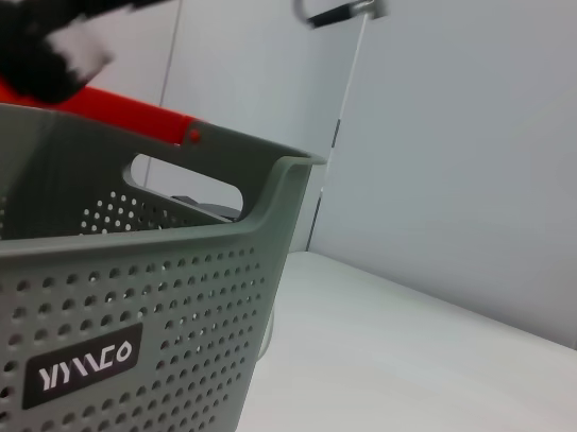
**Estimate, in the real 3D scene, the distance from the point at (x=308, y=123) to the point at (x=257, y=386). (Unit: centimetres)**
45.2 centimetres

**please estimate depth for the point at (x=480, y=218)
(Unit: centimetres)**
87.8 centimetres

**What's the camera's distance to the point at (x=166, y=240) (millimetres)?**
272 millimetres

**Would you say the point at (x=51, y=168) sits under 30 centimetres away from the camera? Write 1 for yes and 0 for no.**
0

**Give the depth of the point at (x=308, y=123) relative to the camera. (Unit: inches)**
34.7 inches

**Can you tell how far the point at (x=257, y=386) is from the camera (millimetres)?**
516 millimetres

